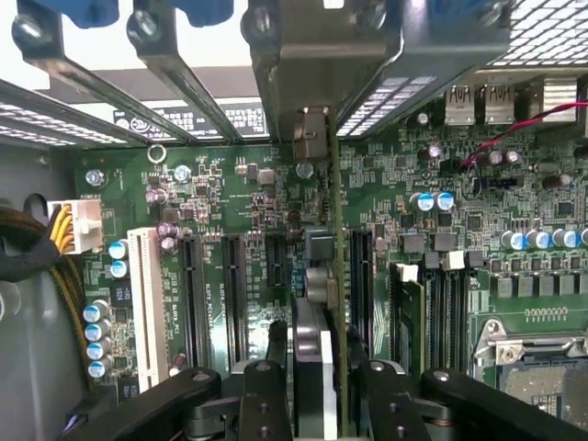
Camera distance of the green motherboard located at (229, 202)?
174mm
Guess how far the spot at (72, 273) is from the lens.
168mm
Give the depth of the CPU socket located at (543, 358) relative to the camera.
182mm
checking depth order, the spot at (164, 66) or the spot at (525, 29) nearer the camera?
the spot at (164, 66)
